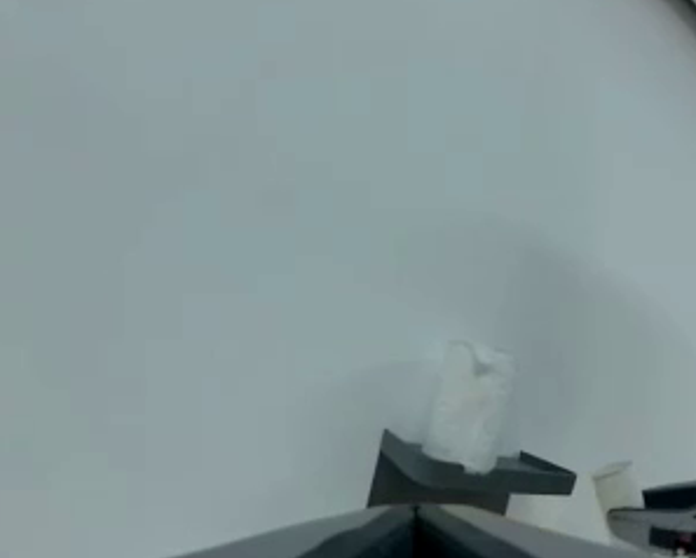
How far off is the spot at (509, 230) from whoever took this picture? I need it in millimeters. 370
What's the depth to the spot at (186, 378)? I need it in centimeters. 27.8
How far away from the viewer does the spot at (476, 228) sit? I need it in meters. 0.361
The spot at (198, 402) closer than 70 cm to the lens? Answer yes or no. yes
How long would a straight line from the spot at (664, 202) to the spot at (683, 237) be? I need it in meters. 0.078
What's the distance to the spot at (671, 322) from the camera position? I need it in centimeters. 42.2
